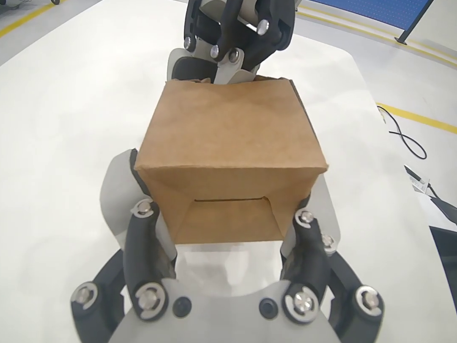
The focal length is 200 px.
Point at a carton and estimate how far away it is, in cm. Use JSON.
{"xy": [230, 129], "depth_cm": 10.0}
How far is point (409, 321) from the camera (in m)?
0.167
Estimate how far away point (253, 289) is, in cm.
16.3
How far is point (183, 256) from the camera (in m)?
0.168
